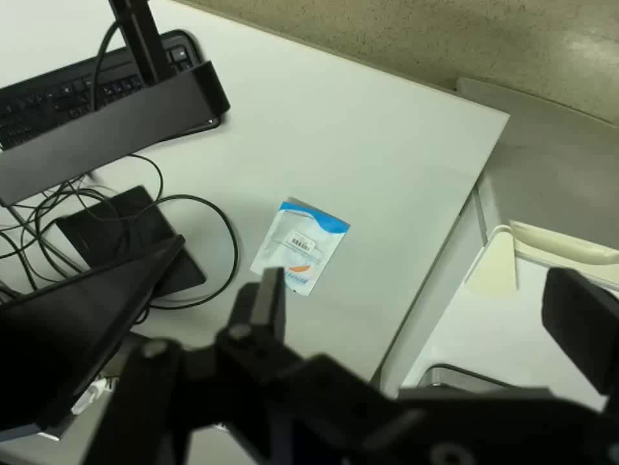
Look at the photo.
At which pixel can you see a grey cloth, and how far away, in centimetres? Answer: Not in this picture
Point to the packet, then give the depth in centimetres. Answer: (301, 248), 93.7 cm
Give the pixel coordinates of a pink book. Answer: Not found
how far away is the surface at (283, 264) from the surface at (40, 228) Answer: 53.6 cm
